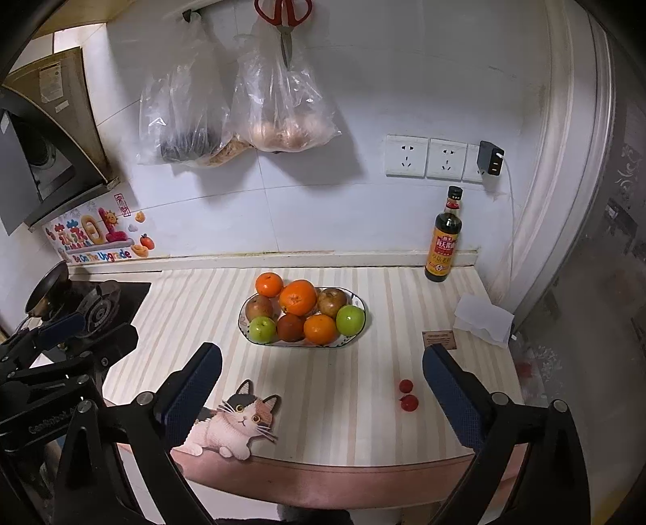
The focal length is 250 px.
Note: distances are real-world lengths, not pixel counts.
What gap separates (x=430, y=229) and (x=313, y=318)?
355 millimetres

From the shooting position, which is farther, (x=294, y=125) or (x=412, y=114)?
(x=412, y=114)

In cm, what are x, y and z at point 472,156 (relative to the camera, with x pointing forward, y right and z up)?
(41.6, 32.0, 25.1)

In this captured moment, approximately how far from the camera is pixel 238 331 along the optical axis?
536mm

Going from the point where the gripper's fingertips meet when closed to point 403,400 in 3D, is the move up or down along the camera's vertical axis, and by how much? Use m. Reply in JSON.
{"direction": "down", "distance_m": 0.183}

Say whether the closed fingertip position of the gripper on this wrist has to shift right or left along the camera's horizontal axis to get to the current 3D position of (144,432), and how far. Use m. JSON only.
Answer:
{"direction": "left", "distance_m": 0.054}

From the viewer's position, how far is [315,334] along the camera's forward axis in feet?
1.521

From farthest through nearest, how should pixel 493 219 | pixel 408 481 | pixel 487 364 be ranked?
pixel 493 219
pixel 487 364
pixel 408 481

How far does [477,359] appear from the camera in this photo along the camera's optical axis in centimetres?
42.9

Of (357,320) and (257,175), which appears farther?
(257,175)

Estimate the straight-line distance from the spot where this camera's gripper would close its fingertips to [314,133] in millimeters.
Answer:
340

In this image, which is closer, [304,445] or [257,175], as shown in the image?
[304,445]

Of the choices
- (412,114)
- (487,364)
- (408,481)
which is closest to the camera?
(408,481)

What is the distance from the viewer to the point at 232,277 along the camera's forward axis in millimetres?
667

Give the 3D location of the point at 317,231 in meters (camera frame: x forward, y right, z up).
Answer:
(0.603, -0.009, 0.106)

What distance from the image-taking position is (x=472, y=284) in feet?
1.884

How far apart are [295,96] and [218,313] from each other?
50.2cm

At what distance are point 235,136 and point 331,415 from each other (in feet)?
1.759

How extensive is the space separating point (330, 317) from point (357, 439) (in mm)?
239

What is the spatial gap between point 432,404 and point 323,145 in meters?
0.534

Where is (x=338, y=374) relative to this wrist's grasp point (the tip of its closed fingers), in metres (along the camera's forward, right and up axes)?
(0.319, 0.030, -0.153)

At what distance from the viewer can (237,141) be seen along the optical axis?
40.7 centimetres

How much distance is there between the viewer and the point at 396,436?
1.146ft

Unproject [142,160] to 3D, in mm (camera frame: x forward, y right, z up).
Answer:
(332, -323, 207)

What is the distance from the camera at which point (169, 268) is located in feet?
2.330

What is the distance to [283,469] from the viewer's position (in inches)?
12.67

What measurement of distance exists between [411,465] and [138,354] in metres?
0.656
